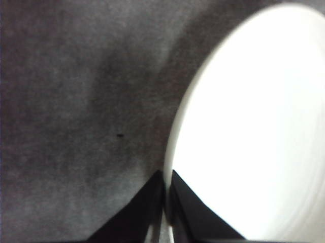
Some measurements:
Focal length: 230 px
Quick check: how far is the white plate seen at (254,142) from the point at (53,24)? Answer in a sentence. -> In the real scene, the white plate seen at (254,142) and the point at (53,24) are separated by 13.5 centimeters, point to point.
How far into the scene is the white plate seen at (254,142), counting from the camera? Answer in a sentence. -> The white plate seen at (254,142) has a depth from the camera of 15.7 centimeters.
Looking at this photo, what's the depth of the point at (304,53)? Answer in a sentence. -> Looking through the camera, the point at (304,53) is about 15.3 centimeters away.
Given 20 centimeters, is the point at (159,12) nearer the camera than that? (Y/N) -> Y
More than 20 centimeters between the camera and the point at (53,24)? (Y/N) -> N
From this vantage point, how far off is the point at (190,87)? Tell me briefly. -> The point at (190,87) is at a depth of 11.9 centimeters.
